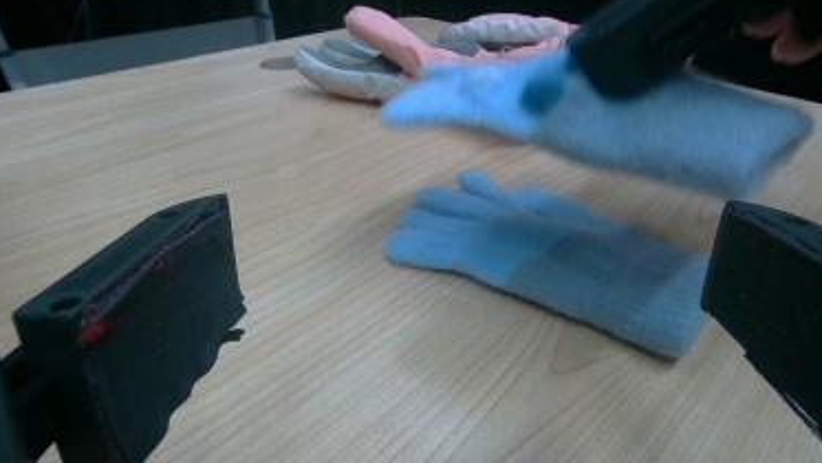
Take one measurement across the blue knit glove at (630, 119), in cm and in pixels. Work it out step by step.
Actual size ≈ 11.3 cm
Endpoints: (426, 77), (789, 152)
Size in the image = √((789 - 426)² + (152 - 77)²) = 371 px
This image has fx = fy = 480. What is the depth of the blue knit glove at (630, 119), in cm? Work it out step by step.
Depth = focal length · actual size / size in the image = 480 · 11.3 / 371 = 14.6 cm
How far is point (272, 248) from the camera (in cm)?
21.7
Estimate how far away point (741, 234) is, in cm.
8.1
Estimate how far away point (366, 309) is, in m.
0.18
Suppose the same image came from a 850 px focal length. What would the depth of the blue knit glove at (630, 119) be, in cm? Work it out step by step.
Depth = focal length · actual size / size in the image = 850 · 11.3 / 371 = 25.9 cm
